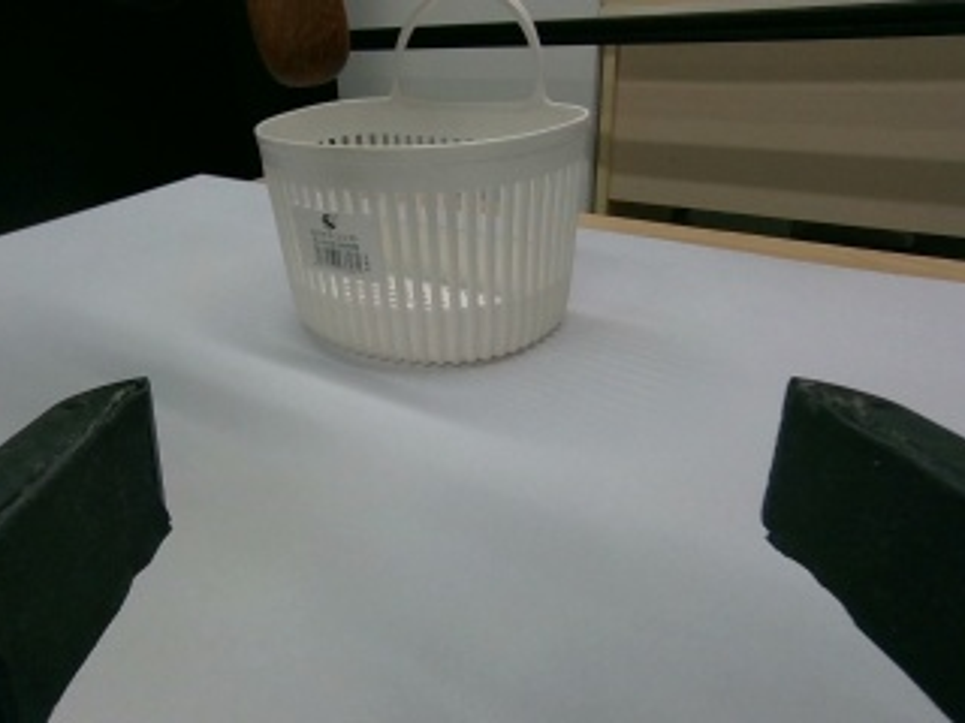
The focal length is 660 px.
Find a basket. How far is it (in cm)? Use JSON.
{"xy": [429, 242], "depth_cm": 27.3}
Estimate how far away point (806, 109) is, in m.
1.194
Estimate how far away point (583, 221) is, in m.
0.528
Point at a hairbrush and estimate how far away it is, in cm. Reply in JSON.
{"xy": [297, 40], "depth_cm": 19.9}
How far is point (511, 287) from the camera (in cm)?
29.1
